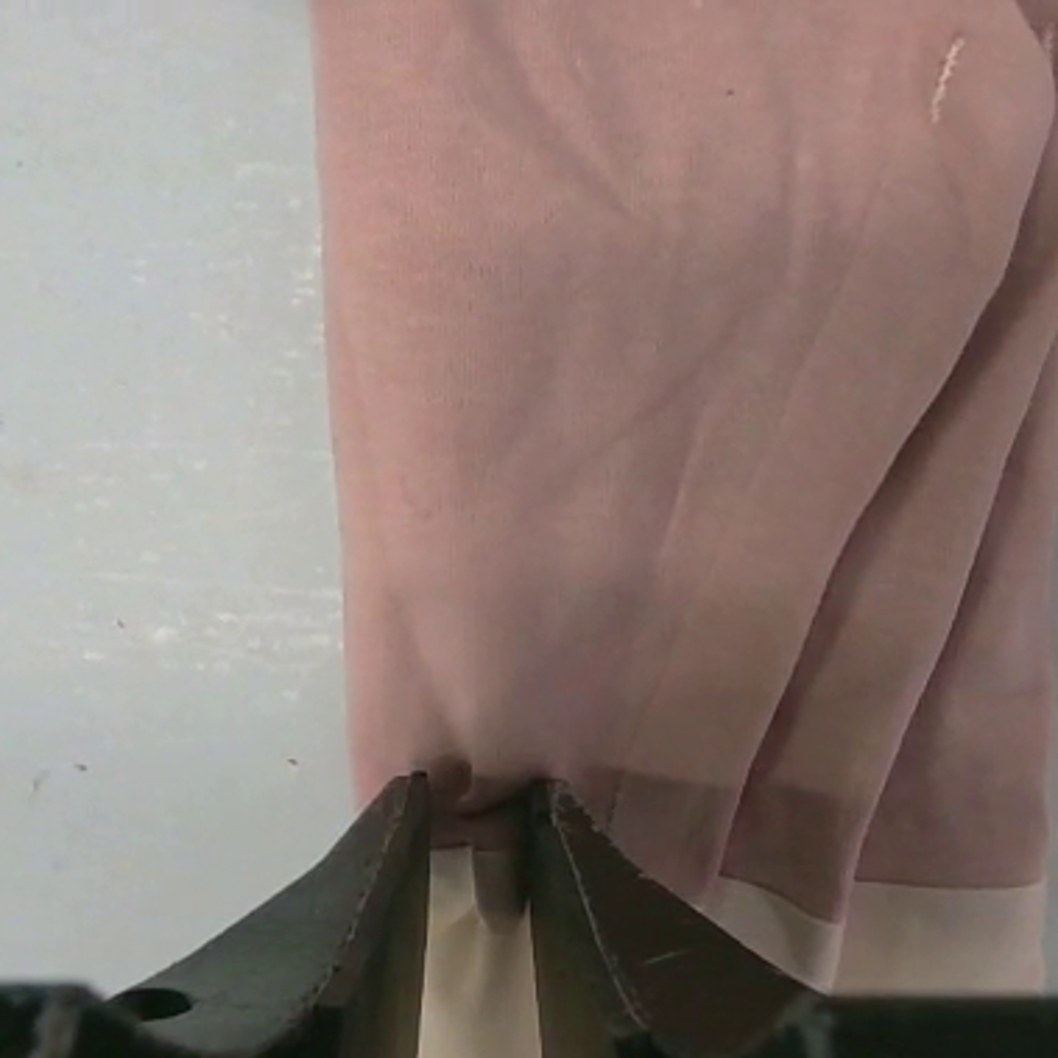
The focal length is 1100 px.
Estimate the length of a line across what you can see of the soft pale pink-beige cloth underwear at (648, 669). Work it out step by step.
Actual size ≈ 9.3 cm
Edge pixels: (350, 669), (1051, 669)
Size in the image = 1051 − 350 = 701 px
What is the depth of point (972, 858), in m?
0.145
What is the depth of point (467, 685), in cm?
14.3
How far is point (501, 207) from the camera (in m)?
0.126
